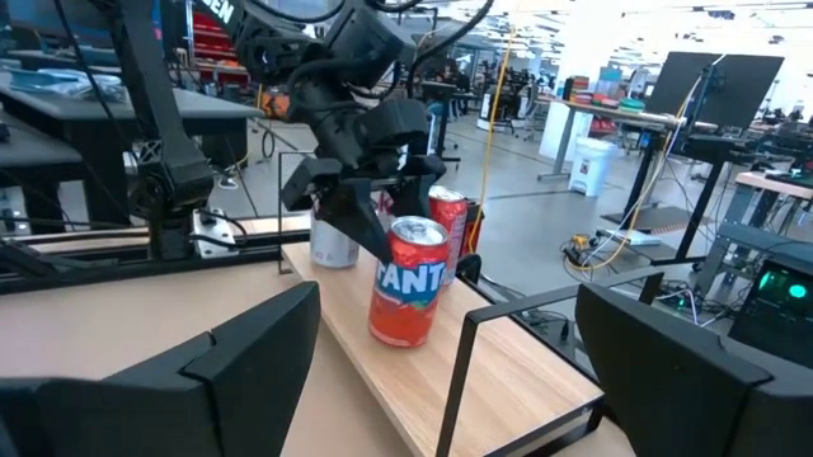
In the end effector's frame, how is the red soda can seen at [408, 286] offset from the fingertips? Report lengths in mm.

left by 15 mm / down by 128 mm / forward by 246 mm

